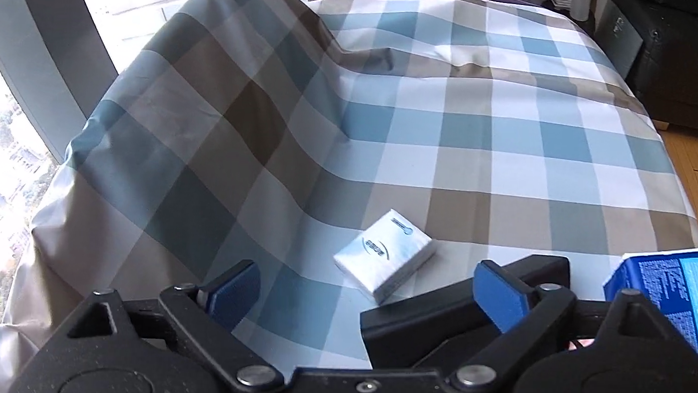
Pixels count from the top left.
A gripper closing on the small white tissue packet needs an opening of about 7 cm.
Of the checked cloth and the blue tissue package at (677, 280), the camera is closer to the blue tissue package.
